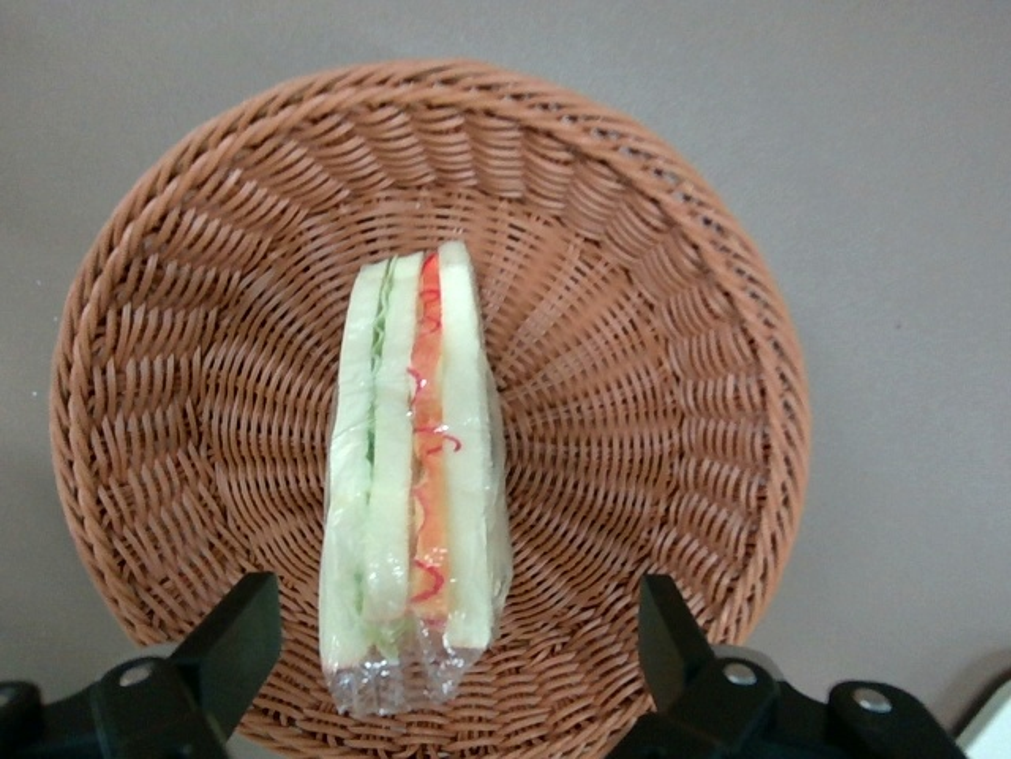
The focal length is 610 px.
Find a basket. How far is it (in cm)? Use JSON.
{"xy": [643, 354], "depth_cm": 26.9}
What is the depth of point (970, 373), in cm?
28.2
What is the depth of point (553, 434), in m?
0.273
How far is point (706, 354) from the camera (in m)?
0.248
